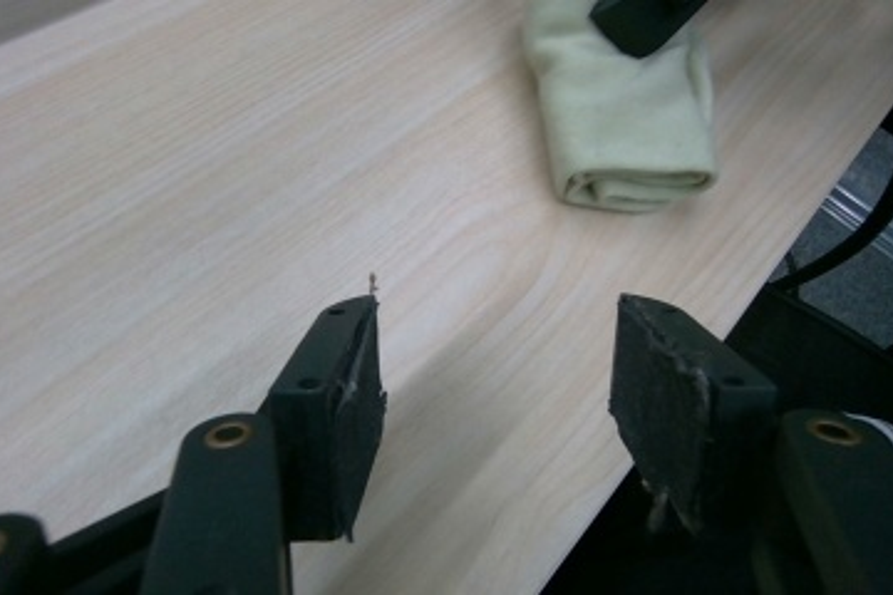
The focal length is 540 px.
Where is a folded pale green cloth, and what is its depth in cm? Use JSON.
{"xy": [618, 112], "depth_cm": 16.3}
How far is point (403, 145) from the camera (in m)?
0.163
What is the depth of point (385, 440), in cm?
12.5
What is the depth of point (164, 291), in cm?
13.2
